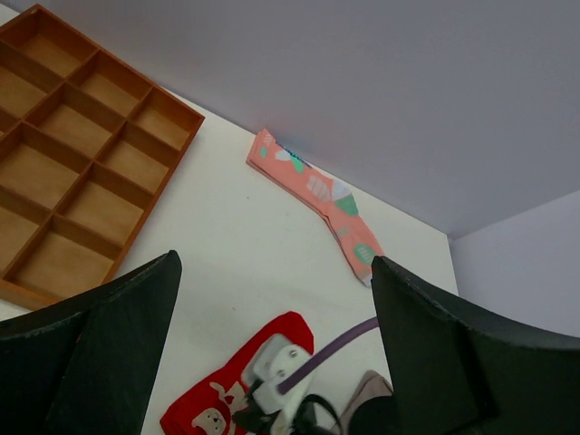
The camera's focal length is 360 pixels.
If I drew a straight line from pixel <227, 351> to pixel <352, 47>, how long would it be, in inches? 18.4in
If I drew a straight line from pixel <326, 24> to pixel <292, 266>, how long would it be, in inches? 14.8in
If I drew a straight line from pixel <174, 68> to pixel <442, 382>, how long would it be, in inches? 23.9in
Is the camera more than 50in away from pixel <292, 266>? No
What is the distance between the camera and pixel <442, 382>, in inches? 3.2in
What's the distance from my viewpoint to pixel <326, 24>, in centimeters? 48.8cm
